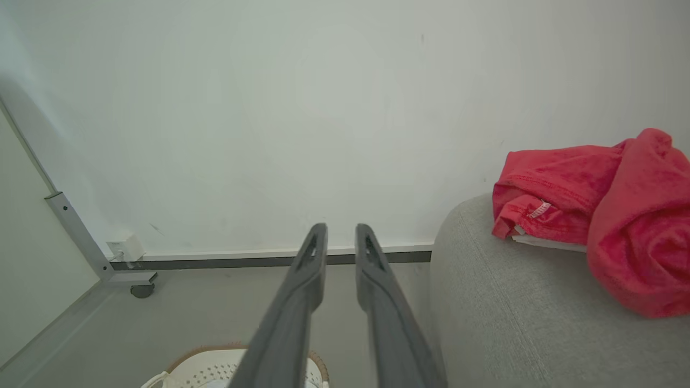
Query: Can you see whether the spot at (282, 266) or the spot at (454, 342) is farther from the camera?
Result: spot at (282, 266)
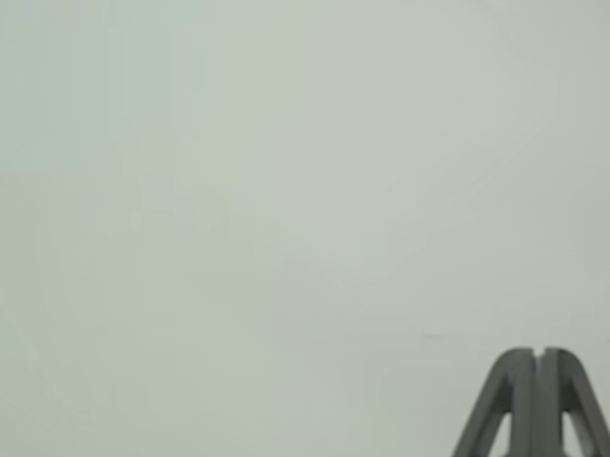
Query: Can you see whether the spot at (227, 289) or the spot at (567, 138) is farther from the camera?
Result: spot at (227, 289)
